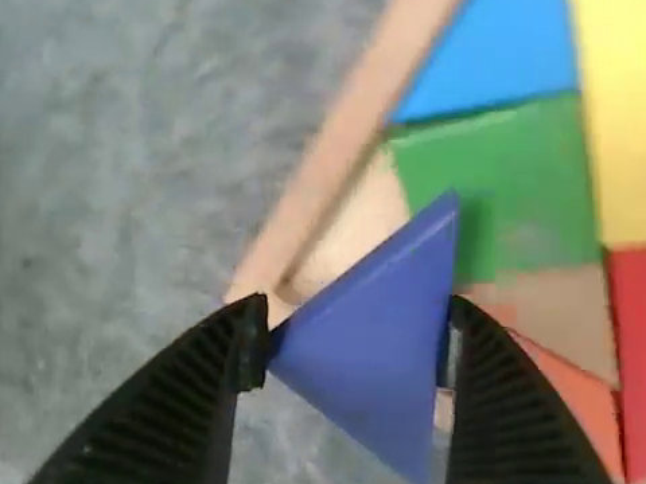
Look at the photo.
What depth does the camera see point <393, 98> at?
[1] 892mm [2] 123mm [3] 239mm [4] 461mm
[2]
What distance is point <552, 200> from the camera at?
[1] 241mm [2] 126mm
[2]
Work out how far point <78, 198> is from the camera's viewpoint.
[1] 151mm [2] 95mm
[1]
distance point <393, 98> and point <19, 374>
[1] 141mm [2] 31mm [3] 85mm [4] 51mm
[1]
Which is nearer to us in this shot, point <487, 183> or point <19, 374>?
[1] point <19, 374> [2] point <487, 183>
[2]
What distance is point <580, 149> from the camera at?
[1] 120mm [2] 28mm [3] 46mm [4] 74mm
[1]
Need depth of point <506, 402> from the camera.
[1] 53mm [2] 96mm
[2]
